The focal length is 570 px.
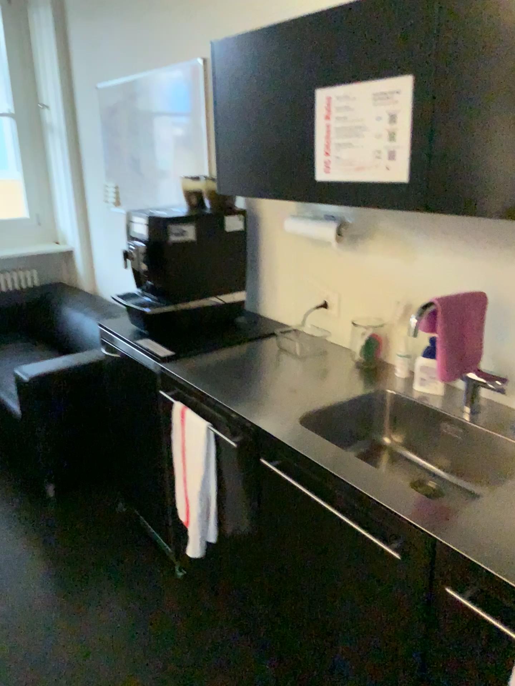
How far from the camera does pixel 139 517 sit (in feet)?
8.31

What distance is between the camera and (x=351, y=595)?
1.29 metres

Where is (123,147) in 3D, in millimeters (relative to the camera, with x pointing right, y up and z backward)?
(-762, 1079, -3273)

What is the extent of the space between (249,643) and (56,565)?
2.94 ft

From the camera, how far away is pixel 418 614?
112cm

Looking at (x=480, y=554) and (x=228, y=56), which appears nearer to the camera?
(x=480, y=554)

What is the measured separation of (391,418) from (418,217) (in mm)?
586

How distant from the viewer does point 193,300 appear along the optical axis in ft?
7.16

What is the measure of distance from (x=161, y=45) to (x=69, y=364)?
158cm

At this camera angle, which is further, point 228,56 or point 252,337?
point 252,337

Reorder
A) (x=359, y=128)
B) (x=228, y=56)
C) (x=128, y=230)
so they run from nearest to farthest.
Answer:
(x=359, y=128)
(x=228, y=56)
(x=128, y=230)

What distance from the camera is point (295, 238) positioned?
2.15 metres

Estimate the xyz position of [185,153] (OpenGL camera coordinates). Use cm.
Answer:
(-33, 86, -268)

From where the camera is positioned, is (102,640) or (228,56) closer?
(228,56)

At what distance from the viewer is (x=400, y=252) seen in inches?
69.4

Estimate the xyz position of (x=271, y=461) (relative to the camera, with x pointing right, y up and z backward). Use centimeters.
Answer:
(4, -32, -147)

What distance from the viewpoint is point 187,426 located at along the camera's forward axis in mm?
1724

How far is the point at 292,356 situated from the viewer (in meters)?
2.02

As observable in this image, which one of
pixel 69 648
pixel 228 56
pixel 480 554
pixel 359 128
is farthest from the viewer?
pixel 69 648

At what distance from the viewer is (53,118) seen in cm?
404

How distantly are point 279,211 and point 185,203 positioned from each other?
0.44 m

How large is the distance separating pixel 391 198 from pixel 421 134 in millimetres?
150

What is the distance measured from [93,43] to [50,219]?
4.71ft
